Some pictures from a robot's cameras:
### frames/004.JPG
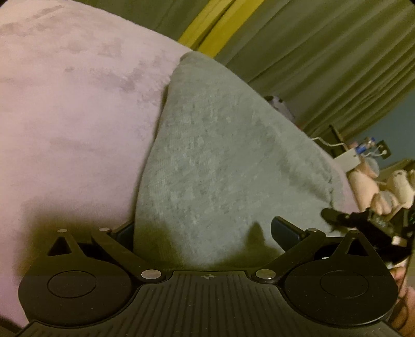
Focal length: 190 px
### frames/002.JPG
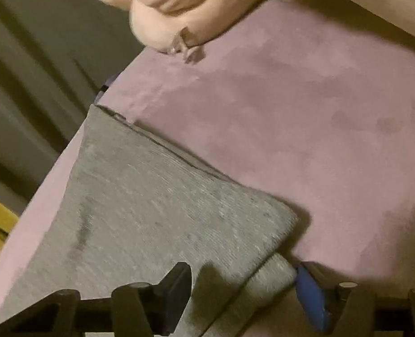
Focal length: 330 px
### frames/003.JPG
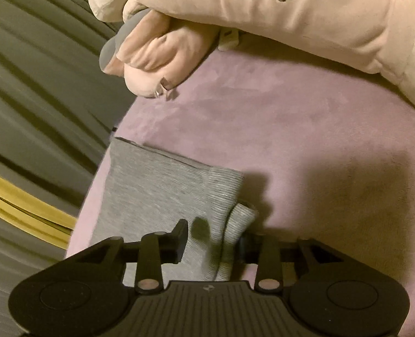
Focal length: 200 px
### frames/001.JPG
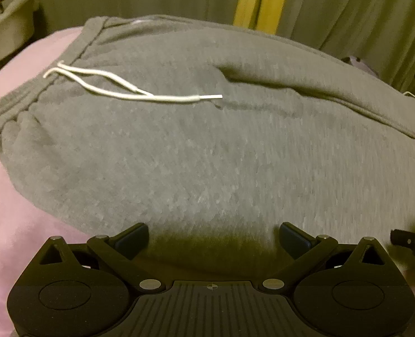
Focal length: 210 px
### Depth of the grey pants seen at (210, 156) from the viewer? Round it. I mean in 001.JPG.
7 inches.

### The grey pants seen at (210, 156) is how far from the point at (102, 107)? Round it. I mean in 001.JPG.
5 inches.

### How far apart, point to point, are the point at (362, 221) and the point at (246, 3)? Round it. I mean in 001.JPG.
44 inches.

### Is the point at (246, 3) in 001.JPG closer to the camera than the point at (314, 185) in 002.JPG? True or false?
False.

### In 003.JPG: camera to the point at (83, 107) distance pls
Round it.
38 inches.

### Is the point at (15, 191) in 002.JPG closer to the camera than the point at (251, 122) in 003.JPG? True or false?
False.

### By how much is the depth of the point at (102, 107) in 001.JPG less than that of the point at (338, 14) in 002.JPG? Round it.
2 inches.

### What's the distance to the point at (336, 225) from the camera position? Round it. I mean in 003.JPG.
4 inches.

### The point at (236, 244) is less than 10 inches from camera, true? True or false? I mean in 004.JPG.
True.

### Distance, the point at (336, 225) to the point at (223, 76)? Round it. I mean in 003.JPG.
9 inches.

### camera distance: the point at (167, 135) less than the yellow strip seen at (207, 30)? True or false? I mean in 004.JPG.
True.

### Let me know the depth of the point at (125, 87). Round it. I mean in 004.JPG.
7 inches.

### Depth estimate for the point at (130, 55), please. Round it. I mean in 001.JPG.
9 inches.

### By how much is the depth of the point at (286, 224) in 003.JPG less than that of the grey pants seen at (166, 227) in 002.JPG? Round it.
3 inches.

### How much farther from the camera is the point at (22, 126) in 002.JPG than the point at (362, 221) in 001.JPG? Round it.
35 inches.

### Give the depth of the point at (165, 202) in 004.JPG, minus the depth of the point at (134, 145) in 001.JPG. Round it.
-2 inches.

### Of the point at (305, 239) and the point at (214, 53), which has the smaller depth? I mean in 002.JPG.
The point at (305, 239).

